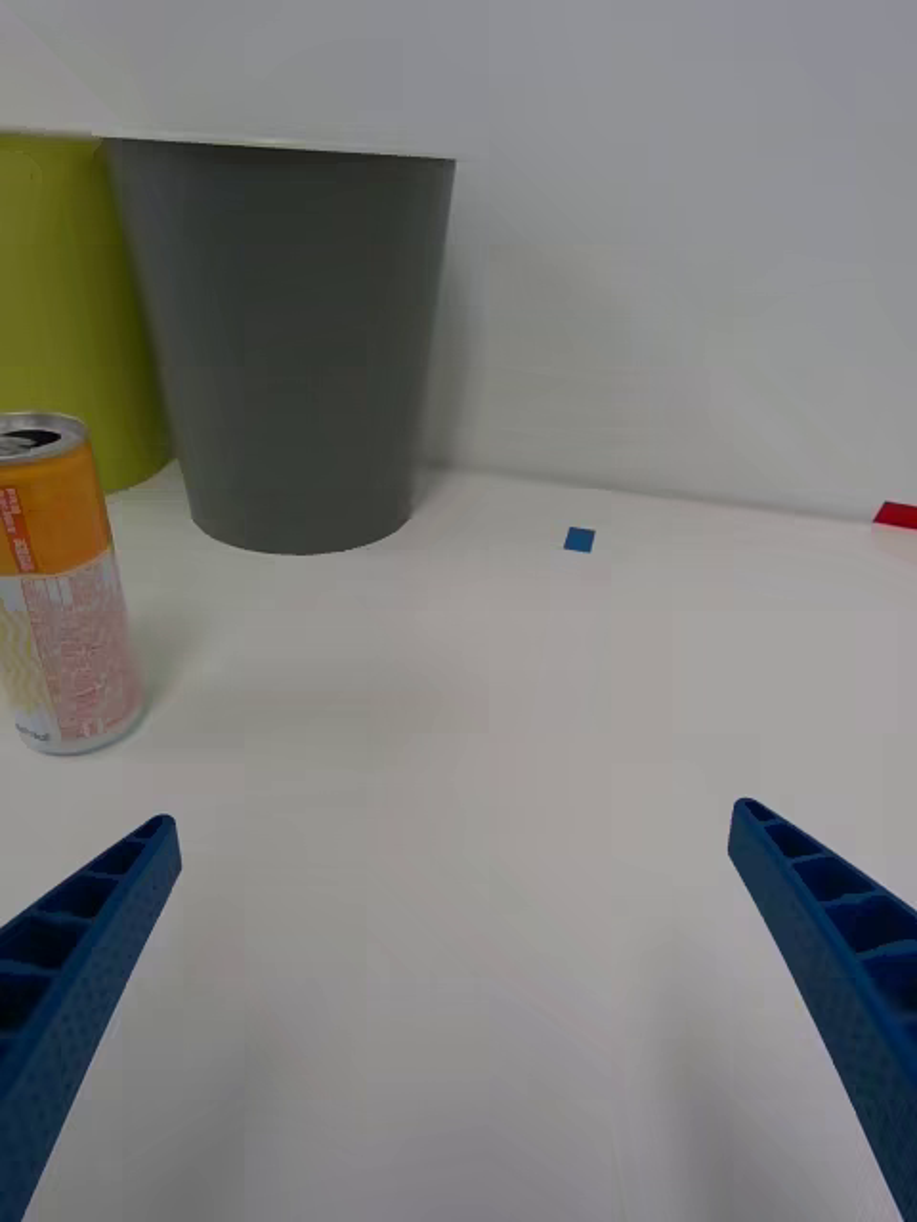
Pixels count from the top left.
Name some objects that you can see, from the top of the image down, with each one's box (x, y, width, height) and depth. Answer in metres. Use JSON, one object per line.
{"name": "yellow-green bin", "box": [0, 136, 170, 355], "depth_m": 0.482}
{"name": "dark gray bin", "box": [107, 139, 348, 415], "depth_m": 0.389}
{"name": "orange and white can", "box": [0, 412, 143, 342], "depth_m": 0.291}

